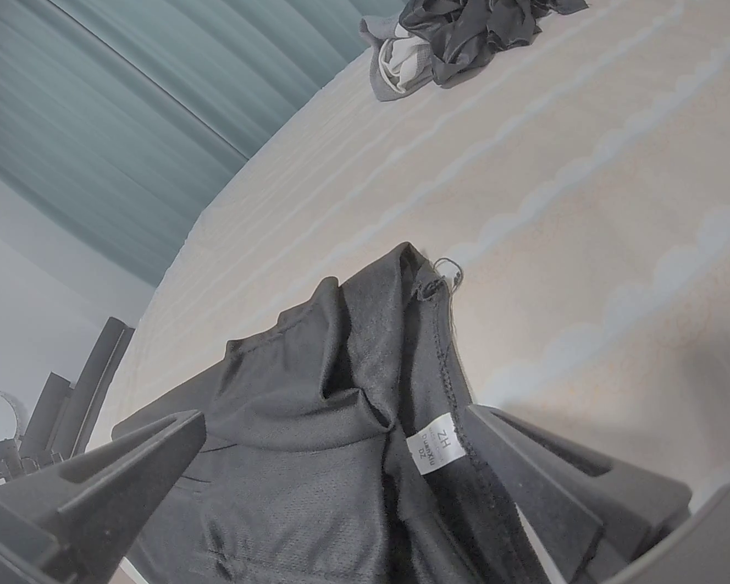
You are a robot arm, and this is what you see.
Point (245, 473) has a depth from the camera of 6 inches.
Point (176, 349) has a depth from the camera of 17 inches.
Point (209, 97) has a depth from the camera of 47 inches.
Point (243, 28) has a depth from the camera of 38 inches.
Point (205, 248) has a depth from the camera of 28 inches.
